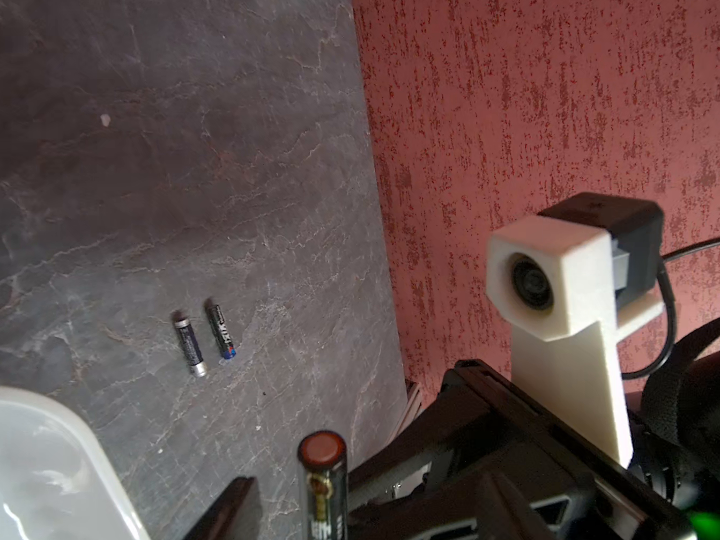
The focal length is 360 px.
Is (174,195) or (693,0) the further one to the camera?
(693,0)

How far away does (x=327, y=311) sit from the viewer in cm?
44.9

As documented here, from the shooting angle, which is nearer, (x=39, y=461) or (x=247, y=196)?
(x=39, y=461)

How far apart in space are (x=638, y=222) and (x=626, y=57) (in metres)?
0.571

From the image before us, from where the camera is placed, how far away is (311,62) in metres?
0.468

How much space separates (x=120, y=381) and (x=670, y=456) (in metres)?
0.294

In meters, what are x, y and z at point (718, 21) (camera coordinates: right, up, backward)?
(0.466, 0.301, -0.472)

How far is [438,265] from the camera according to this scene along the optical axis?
685mm

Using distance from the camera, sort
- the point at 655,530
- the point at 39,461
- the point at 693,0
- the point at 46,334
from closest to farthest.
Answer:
the point at 655,530
the point at 39,461
the point at 46,334
the point at 693,0

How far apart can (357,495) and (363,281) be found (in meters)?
0.437

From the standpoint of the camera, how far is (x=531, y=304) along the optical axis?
0.118 metres

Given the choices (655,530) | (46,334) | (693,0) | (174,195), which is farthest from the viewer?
(693,0)

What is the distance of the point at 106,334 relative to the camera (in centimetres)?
21.8

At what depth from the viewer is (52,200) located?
201 mm

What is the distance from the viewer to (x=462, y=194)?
644mm

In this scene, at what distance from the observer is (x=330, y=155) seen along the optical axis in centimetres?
49.1

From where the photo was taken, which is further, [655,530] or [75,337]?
[75,337]

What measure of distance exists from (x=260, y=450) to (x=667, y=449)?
294 millimetres

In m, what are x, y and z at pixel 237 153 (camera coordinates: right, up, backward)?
(-0.111, 0.098, -0.334)

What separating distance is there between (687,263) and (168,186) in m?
0.681

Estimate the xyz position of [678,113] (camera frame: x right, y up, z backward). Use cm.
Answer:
(44.6, 20.3, -50.4)

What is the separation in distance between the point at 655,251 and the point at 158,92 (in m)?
0.305

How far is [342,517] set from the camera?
10.3 cm
